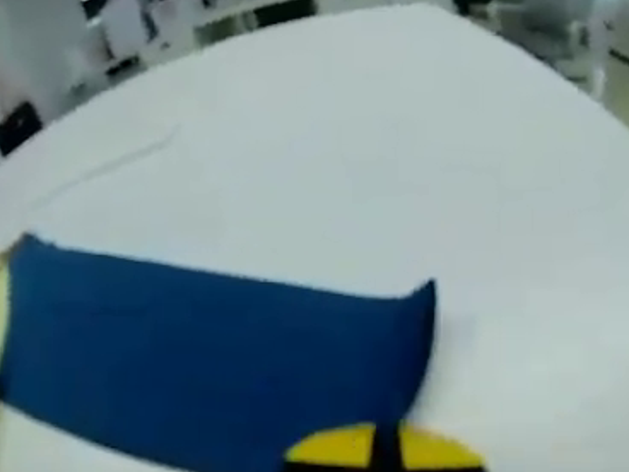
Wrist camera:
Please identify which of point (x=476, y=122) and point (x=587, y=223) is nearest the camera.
Point (x=587, y=223)
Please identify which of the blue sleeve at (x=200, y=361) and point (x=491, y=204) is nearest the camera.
The blue sleeve at (x=200, y=361)
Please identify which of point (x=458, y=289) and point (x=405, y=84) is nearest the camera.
Point (x=458, y=289)
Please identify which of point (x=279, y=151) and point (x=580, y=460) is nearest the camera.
Point (x=580, y=460)
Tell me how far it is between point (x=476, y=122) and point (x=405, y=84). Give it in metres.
0.112 meters
